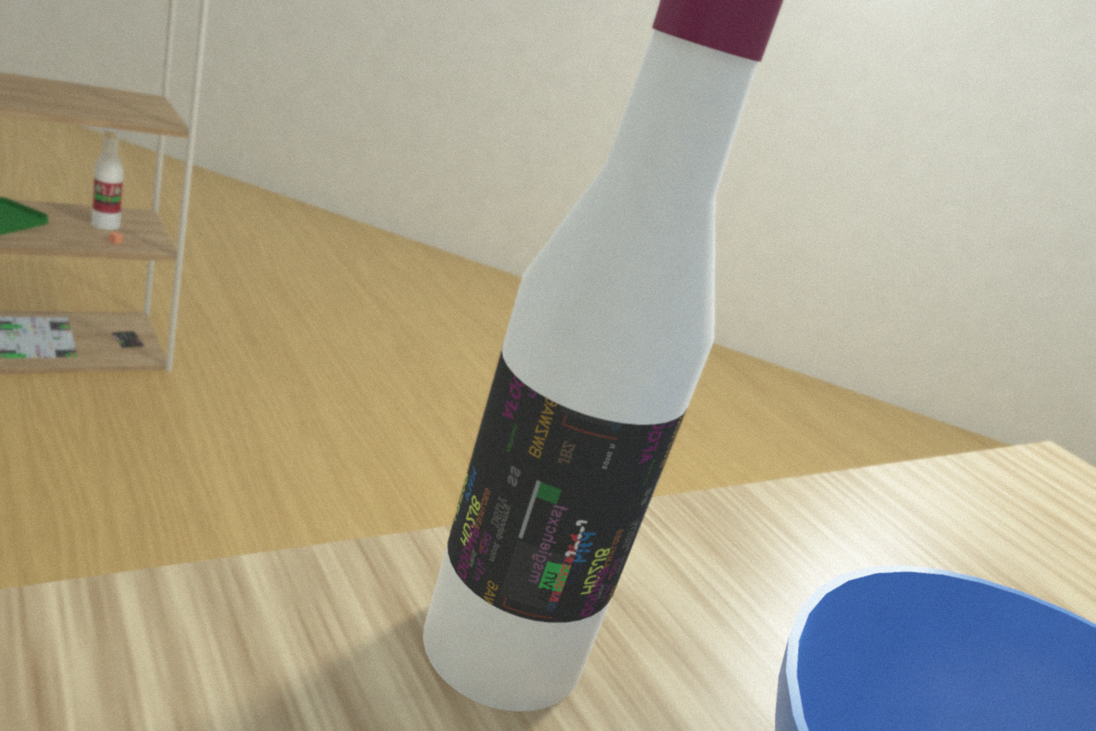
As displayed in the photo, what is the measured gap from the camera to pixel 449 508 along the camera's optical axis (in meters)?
1.932

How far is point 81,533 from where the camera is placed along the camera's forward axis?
1.556 metres

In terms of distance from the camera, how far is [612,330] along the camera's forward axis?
22.7 centimetres

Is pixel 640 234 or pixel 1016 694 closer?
pixel 640 234

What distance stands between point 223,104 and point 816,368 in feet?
8.524

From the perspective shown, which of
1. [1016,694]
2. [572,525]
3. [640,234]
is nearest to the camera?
[640,234]

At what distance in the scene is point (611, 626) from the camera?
33.6cm

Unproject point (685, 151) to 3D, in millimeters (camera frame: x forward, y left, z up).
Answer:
(220, -35, 55)

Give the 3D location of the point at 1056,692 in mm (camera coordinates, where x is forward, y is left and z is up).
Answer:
(304, -182, -117)

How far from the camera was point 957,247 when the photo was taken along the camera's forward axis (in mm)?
3056

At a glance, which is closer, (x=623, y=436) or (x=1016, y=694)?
(x=623, y=436)

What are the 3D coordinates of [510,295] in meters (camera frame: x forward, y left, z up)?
(3.226, 0.141, 0.265)

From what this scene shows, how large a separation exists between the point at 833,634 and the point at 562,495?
0.113 metres

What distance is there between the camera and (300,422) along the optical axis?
2.074 meters

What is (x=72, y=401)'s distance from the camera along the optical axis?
1.897m

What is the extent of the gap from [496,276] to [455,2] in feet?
3.329

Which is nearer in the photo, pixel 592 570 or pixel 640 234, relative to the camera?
pixel 640 234

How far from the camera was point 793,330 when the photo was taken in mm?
3293

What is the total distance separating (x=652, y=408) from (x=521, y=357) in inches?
1.58

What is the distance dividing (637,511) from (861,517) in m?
0.260

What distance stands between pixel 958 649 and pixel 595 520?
0.157 meters

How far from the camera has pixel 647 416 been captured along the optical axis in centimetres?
24.0

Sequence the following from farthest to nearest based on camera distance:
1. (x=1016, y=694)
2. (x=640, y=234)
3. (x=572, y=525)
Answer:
(x=1016, y=694) → (x=572, y=525) → (x=640, y=234)
